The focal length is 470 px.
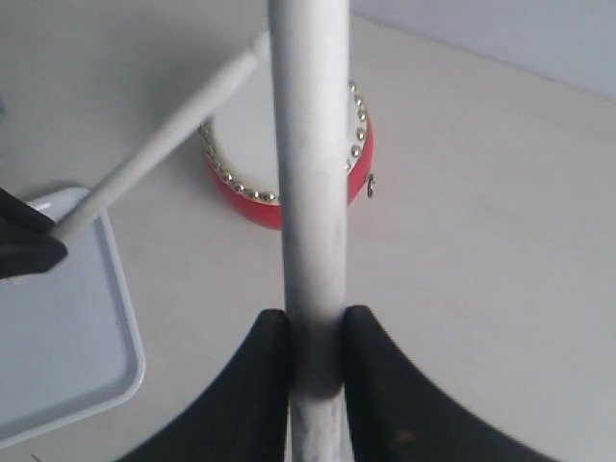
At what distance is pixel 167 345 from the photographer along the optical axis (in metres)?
0.41

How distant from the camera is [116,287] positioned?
1.392 feet

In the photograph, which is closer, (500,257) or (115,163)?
(500,257)

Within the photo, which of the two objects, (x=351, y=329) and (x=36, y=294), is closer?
(x=351, y=329)

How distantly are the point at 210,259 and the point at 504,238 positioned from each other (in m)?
0.26

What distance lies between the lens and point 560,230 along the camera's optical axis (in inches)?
16.55

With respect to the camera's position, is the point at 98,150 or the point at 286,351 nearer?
the point at 286,351

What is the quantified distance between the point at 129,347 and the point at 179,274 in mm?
74

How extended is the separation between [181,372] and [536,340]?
0.989 ft

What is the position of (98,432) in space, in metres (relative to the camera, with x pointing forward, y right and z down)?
(0.401, -0.174, 0.184)

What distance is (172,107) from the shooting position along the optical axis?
46.4cm

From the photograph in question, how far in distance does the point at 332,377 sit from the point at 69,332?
14.99 inches

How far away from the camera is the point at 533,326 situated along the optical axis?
0.40 m

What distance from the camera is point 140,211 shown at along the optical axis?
44.2 centimetres

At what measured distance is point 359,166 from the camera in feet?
1.15

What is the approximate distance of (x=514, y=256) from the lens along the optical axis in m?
0.42

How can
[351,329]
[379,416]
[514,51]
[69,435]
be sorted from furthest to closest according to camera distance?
[514,51]
[69,435]
[351,329]
[379,416]

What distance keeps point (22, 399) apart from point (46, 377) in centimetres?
2.6

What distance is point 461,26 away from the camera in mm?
435

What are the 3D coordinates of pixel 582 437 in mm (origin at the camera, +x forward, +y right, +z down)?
(383, 221, 180)

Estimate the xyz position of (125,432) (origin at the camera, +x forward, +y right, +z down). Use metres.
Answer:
(0.400, -0.151, 0.184)

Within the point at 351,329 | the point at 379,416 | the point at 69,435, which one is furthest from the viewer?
the point at 69,435

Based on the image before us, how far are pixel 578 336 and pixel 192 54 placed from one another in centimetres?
43.6
